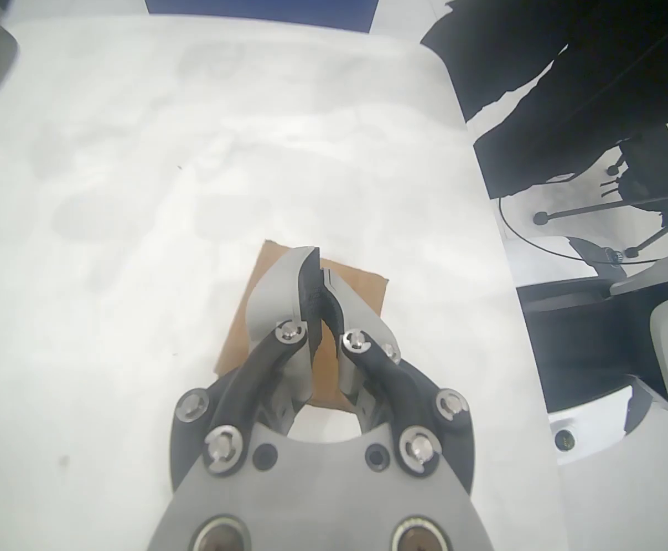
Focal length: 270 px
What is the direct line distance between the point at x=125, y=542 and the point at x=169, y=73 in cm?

42.7 cm

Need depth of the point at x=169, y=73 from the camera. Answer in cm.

27.0 cm

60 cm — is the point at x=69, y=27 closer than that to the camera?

Yes

